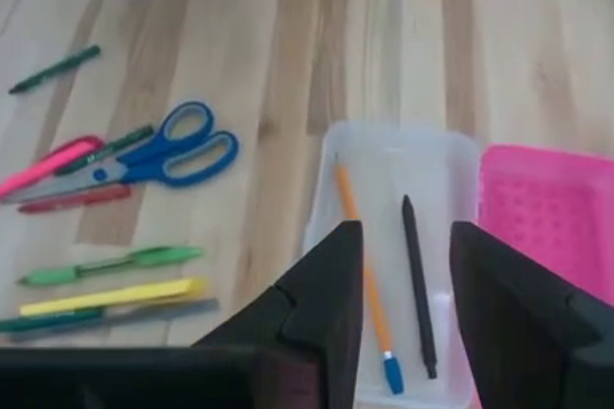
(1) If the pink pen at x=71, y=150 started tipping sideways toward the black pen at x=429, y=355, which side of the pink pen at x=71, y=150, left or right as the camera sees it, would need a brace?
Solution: Right.
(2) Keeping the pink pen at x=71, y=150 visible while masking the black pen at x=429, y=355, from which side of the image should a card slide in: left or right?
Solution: Right.
